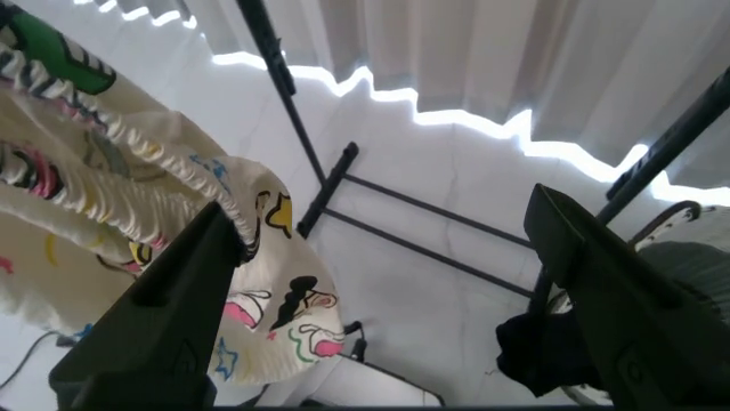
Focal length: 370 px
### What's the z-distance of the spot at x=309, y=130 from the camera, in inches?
About 53.6 inches.

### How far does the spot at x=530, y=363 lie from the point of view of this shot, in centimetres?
Its depth is about 55.5 centimetres.

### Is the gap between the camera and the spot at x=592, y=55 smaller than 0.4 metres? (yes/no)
No

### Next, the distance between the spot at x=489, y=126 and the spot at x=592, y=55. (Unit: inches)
I'd say 15.2 inches.

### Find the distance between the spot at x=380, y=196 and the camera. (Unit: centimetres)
Approximately 120.4 centimetres.

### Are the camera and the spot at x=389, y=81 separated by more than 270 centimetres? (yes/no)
No

